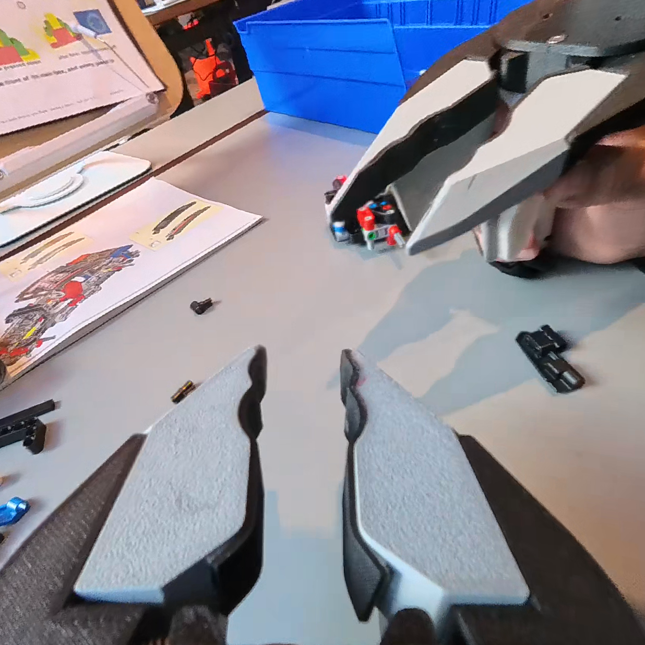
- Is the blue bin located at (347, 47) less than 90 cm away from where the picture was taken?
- Yes.
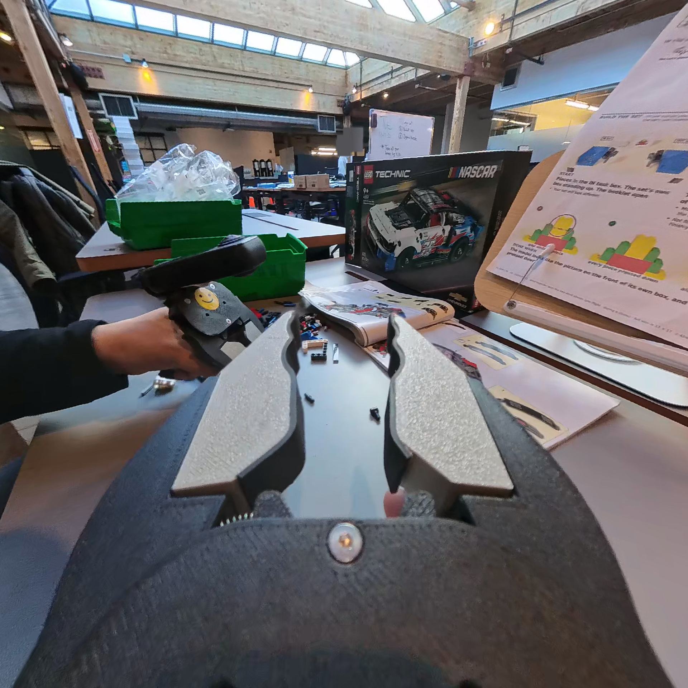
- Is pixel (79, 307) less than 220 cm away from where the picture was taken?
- Yes.
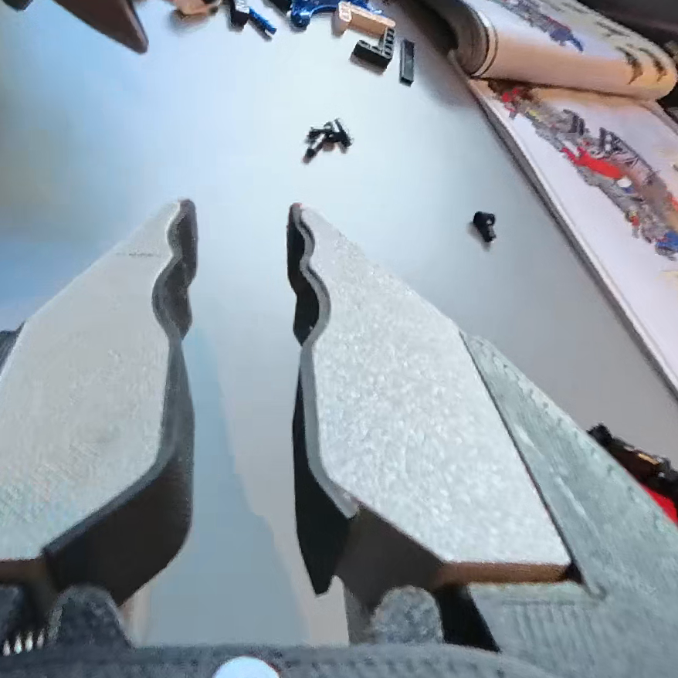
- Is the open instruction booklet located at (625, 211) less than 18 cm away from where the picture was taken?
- No.
